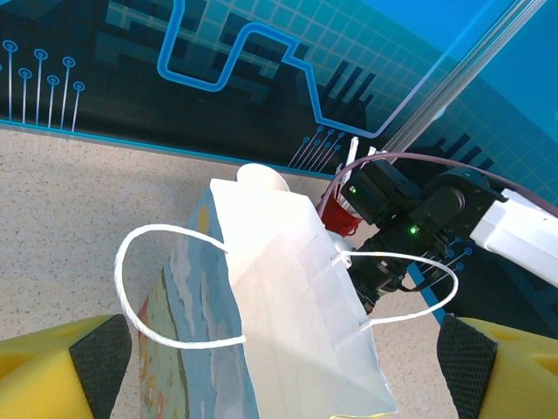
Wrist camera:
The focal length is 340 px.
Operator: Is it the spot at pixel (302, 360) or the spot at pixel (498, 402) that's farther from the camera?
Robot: The spot at pixel (302, 360).
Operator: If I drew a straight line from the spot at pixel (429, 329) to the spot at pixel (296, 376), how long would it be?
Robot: About 52.3 cm.
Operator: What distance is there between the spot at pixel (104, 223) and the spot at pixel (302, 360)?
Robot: About 37.1 cm.
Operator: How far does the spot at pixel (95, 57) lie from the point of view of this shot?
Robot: About 54.6 cm.
